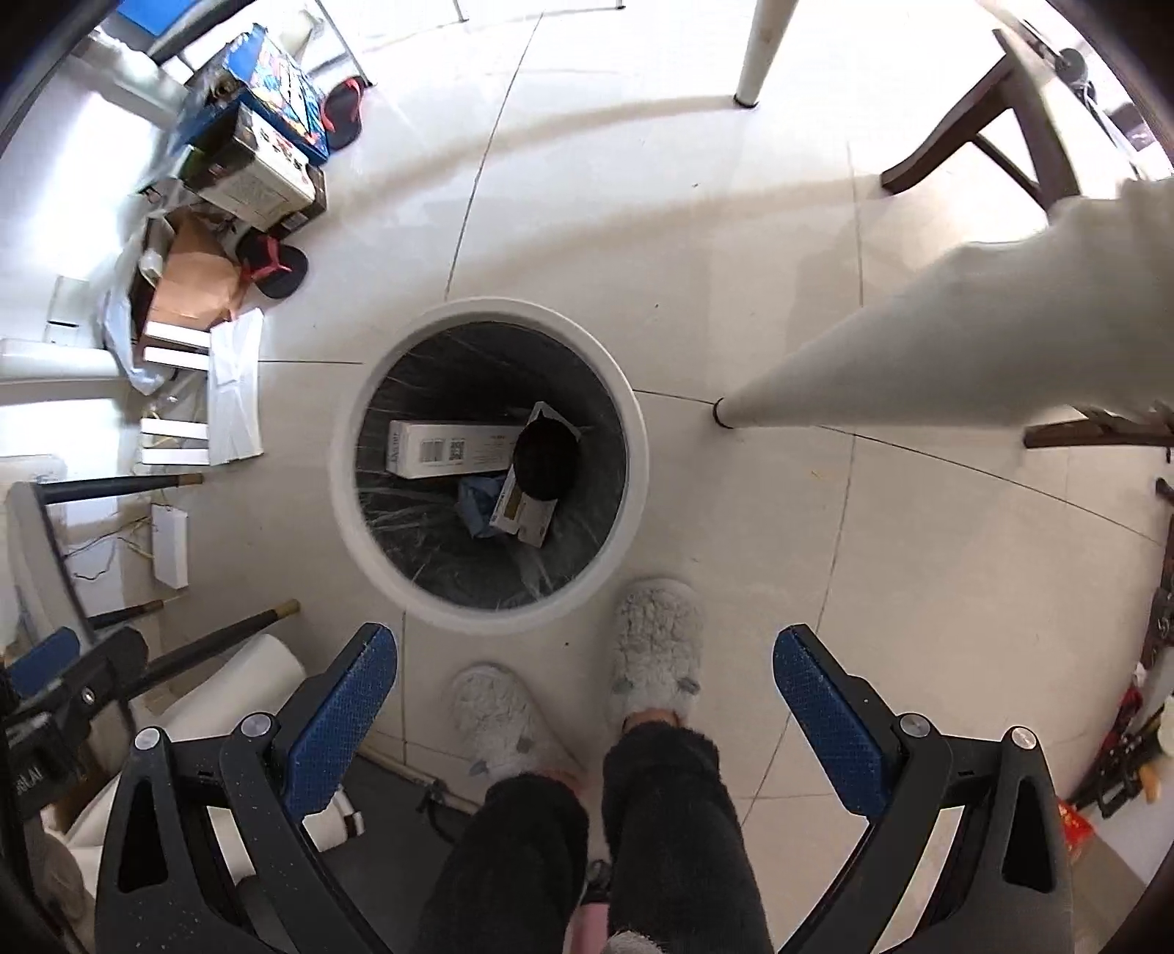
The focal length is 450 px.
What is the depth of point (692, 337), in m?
0.546
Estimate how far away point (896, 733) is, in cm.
6.4
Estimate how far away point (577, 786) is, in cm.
56.8
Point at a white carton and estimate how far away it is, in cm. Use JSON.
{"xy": [422, 448], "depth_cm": 37.2}
